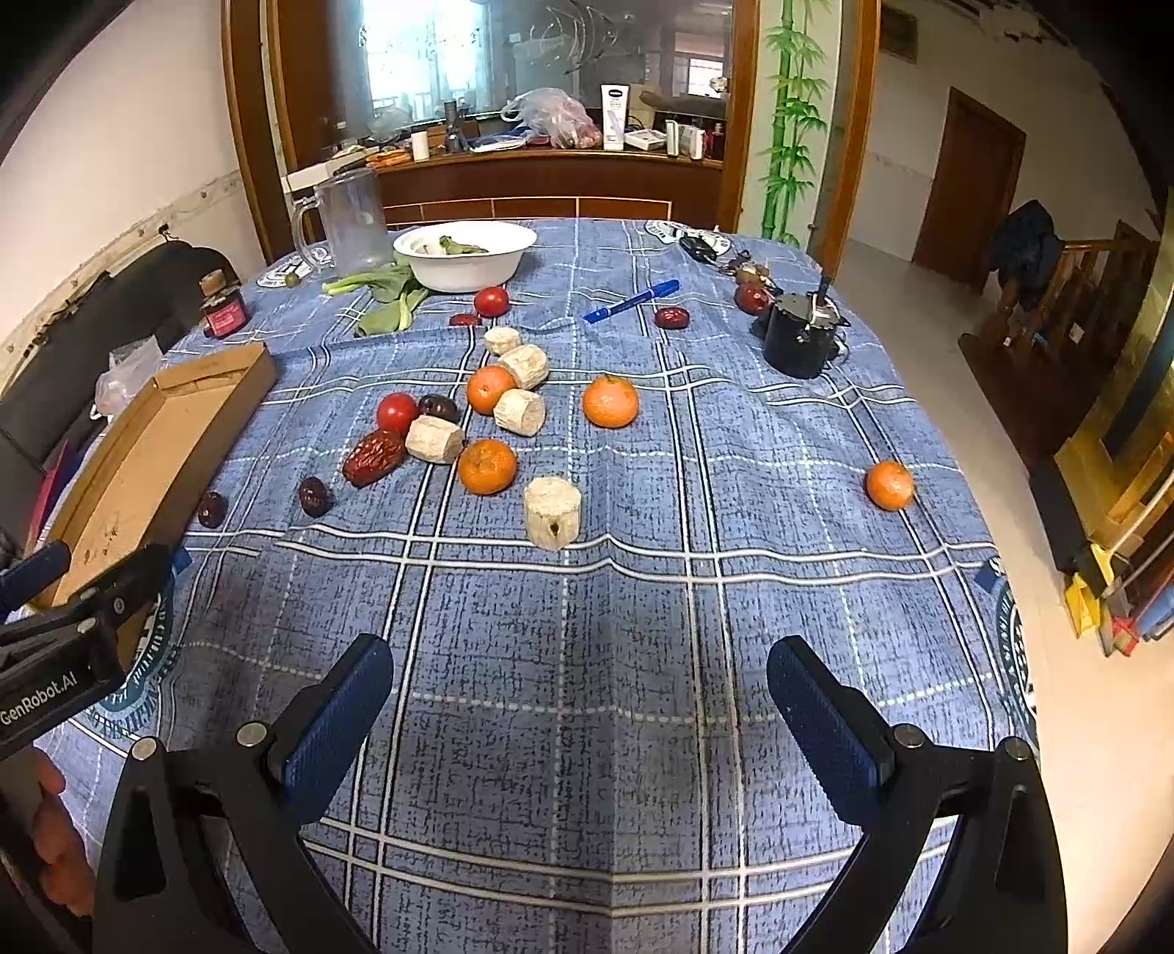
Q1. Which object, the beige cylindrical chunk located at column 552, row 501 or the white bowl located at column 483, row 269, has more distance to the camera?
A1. the white bowl

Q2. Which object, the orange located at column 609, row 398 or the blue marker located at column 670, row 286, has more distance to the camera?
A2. the blue marker

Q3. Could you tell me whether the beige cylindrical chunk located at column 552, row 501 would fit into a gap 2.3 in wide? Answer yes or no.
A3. yes

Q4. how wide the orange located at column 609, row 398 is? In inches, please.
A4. 1.4 in

